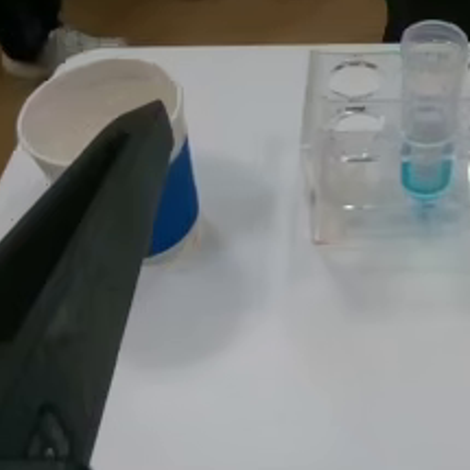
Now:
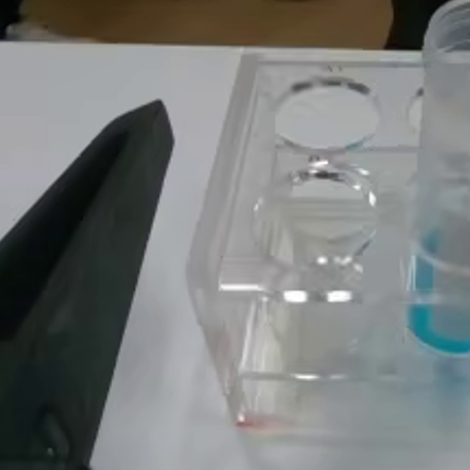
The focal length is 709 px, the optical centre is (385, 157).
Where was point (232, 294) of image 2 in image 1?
[319, 164]
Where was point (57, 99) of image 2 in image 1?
[183, 83]
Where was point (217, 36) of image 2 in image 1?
[231, 32]
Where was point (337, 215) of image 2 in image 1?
[365, 131]
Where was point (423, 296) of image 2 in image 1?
[408, 165]
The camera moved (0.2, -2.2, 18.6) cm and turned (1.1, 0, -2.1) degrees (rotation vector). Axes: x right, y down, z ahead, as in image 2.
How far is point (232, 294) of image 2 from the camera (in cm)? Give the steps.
Same point in image 1: (319, 164)
Lens distortion: small
Without the rotation = (319, 164) rotated by (-1.1, 0, 2.1) degrees = (319, 175)
Parallax in y = 175 − 294 = -119 px
Pixels from centre = 175 − 157 = 18 px
Depth = (focal length × move down − pixels from centre × move ahead) / parallax = (709 × (-2.2) − 18 × 18.6) / (-119) = (-1559.8 − 334.8) / (-119) = -1894.6 / (-119) = 15.9 cm
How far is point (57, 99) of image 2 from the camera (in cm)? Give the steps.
Same point in image 1: (183, 83)
Lens distortion: small
Without the rotation = (183, 83) rotated by (-1.1, 0, 2.1) degrees = (186, 89)
Parallax in x = 186 − 57 = 129 px
Pixels from centre = 186 − 385 = -199 px
Depth = (focal length × move right − pixels from centre × move ahead) / parallax = (709 × 0.2 − (-199) × 18.6) / 129 = (141.8 − (-3701.4)) / 129 = 3843.2 / 129 = 29.8 cm
